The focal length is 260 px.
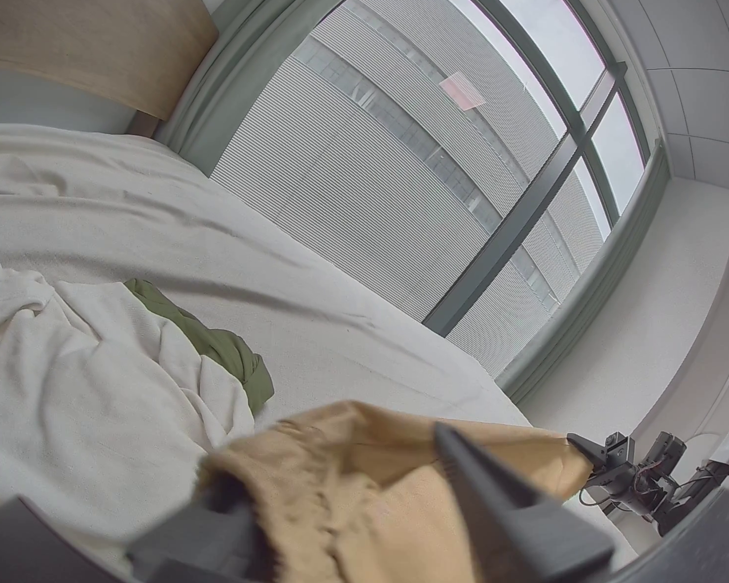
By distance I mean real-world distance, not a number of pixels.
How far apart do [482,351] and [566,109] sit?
1680 millimetres

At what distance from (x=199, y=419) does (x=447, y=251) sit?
1359mm

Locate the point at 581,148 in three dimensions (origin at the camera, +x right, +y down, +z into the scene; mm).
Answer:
(1332, -886, 1143)

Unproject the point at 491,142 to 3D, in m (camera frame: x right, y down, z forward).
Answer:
(0.674, -0.794, 1.162)

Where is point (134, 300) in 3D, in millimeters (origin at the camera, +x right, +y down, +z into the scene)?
(-194, 7, 170)

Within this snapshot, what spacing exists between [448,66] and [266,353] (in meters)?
1.445

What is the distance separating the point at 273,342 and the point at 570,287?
6.650 feet

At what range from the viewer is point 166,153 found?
656 mm

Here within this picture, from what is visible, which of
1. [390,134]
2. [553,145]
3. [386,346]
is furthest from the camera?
[553,145]

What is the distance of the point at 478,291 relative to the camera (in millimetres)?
1332

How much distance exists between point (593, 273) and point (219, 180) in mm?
2261

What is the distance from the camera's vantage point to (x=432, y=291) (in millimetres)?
1404

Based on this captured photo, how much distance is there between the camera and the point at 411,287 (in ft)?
4.436

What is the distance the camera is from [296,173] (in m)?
0.990

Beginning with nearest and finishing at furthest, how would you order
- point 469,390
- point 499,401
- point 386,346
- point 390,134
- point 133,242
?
1. point 133,242
2. point 386,346
3. point 469,390
4. point 499,401
5. point 390,134

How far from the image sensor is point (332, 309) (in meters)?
0.556

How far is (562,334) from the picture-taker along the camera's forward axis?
59.50 inches

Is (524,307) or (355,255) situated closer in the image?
(355,255)

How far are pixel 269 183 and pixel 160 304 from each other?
0.921 m

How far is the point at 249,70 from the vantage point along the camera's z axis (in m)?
0.674

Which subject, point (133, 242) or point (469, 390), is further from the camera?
point (469, 390)

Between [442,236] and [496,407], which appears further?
[442,236]

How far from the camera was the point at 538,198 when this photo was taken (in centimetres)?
123.2
